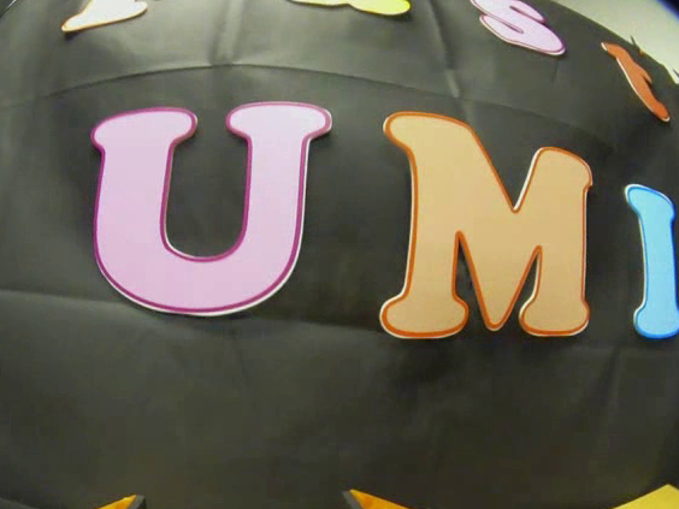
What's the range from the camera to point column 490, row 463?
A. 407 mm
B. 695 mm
A
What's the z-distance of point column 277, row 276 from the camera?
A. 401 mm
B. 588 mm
A
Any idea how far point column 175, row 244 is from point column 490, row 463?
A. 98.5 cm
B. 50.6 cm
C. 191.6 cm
B
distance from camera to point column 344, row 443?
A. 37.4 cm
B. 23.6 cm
A
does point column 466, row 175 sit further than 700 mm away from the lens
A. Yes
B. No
B
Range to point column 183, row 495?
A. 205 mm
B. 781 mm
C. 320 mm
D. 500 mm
C
